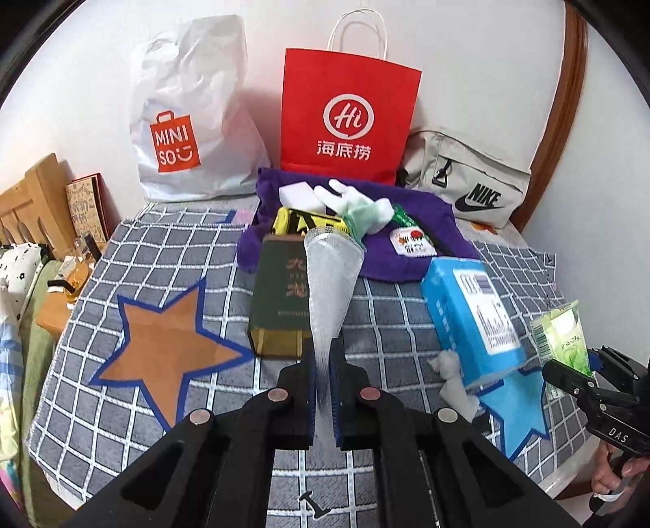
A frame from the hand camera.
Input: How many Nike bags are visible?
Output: One
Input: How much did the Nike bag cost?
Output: The photo can't tell that.
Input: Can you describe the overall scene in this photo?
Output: A bed or similar surface with a checked, star-patterned cover holds a jumble of items, including a purple cloth, a thick dark green book-like object and a light blue package. Shopping bags and a pale Nike bag stand behind them against a white wall. Black gripper jaws in the foreground hold a whitish strip of material.
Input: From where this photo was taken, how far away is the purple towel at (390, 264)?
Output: roughly 30.0 cm
